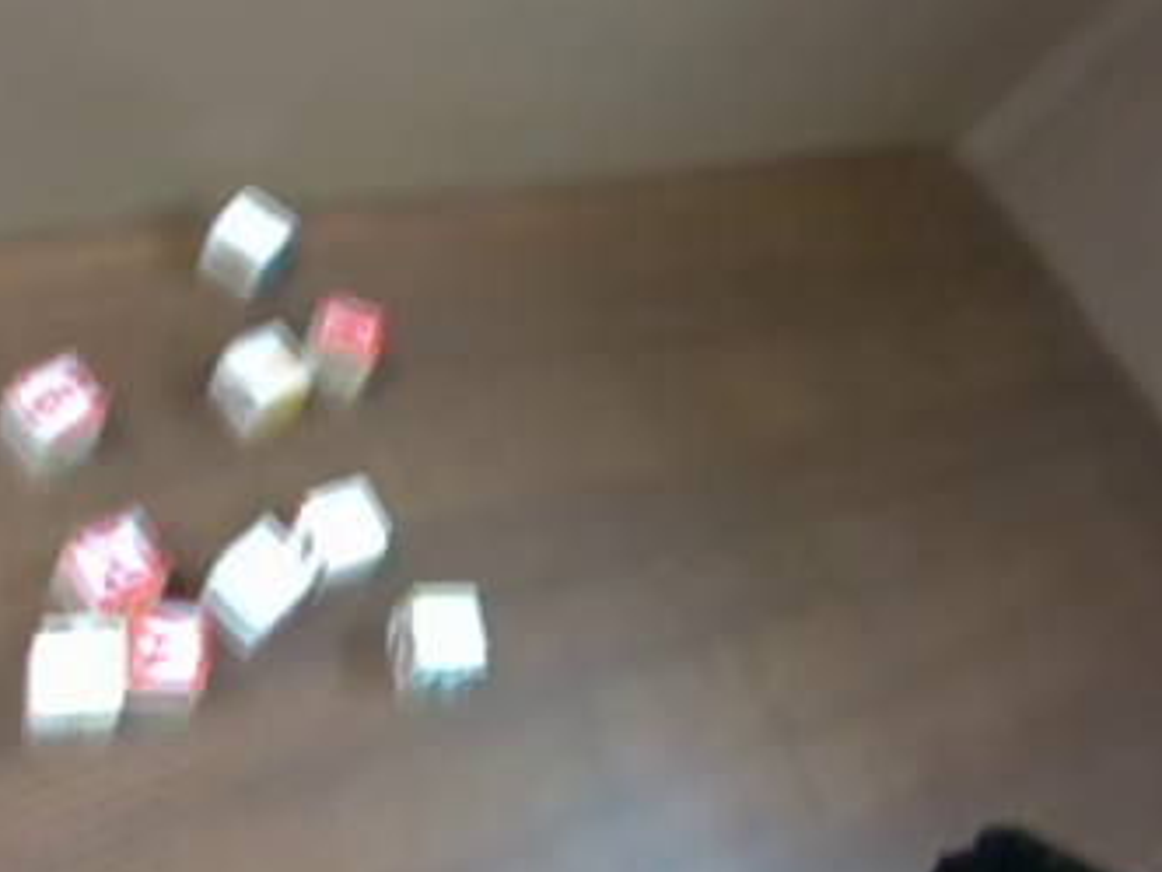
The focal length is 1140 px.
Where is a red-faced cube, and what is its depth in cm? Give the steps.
Position in the image: (348, 320)
Edge pixels: (327, 392), (358, 299)
Apparent span = √((358 - 327)² + (392 - 299)²) = 98 px
True span ≈ 4.5 cm
Distance = focal length × true span / apparent span = 1140 × 4.5 / 98 = 52.3 cm
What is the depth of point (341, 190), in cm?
60.2
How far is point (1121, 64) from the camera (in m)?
0.783
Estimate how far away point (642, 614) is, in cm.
53.6
